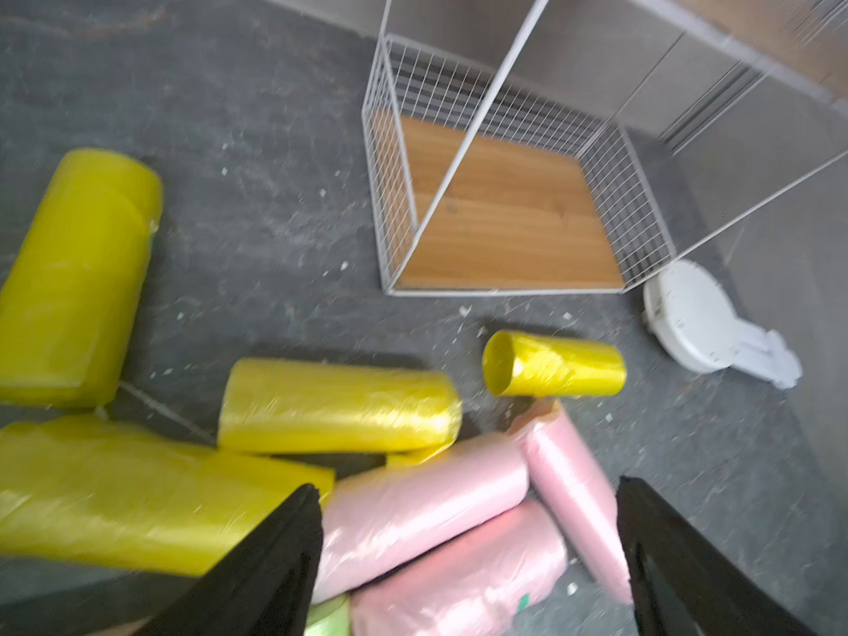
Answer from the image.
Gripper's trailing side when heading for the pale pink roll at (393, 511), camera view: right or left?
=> right
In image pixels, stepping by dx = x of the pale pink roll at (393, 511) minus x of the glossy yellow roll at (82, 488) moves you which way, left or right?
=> right
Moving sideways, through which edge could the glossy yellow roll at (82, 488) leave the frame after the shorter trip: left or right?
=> left
